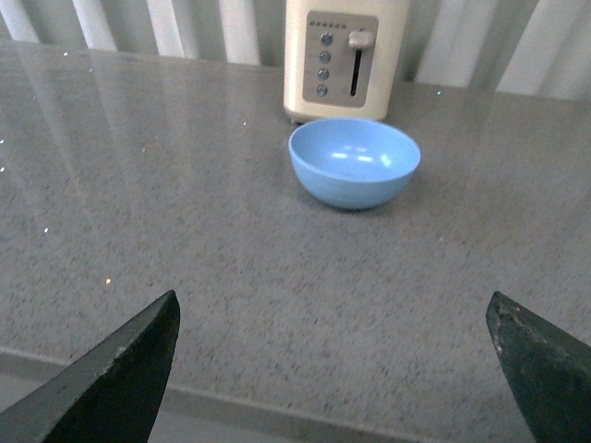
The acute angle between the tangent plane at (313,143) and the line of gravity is 22°.
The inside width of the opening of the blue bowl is 12.9 cm.
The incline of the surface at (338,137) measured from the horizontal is 71°.
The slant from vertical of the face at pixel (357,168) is 61°.
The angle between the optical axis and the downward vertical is 52°.
